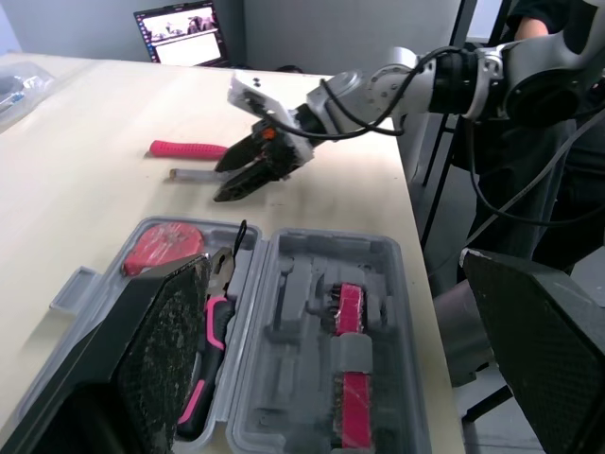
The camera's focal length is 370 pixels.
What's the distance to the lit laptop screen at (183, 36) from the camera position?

Approx. 103.0 cm

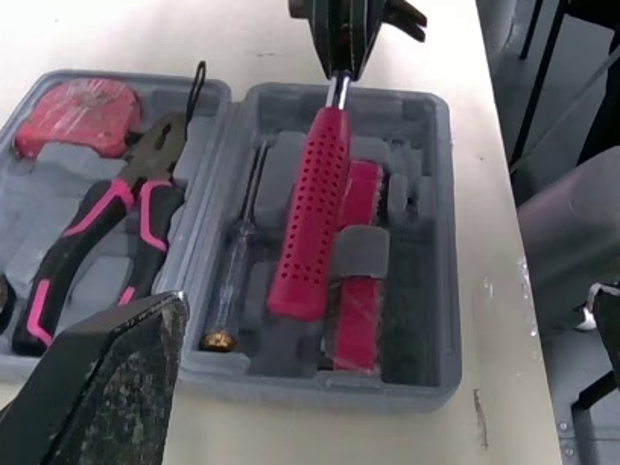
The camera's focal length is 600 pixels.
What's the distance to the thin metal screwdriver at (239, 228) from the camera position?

Approx. 27.9 cm

